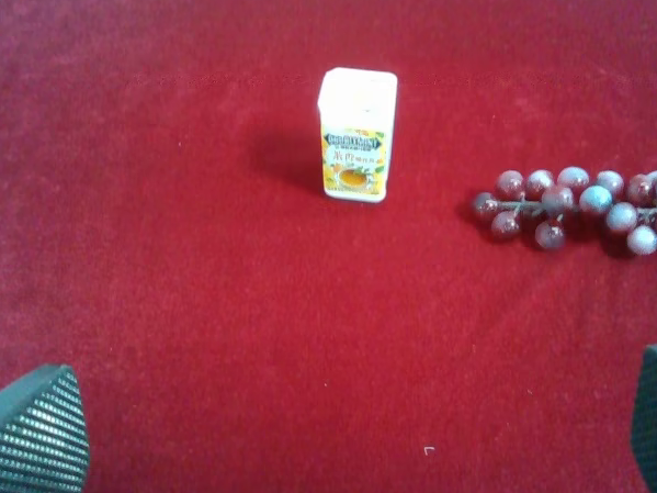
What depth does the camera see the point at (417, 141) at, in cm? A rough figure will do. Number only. 48
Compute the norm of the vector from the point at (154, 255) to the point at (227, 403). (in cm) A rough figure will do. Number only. 11
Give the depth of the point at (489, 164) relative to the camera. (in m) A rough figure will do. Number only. 0.47
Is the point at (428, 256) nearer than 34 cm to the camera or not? no
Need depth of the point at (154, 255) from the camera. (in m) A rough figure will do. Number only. 0.43
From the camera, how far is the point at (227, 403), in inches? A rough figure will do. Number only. 15
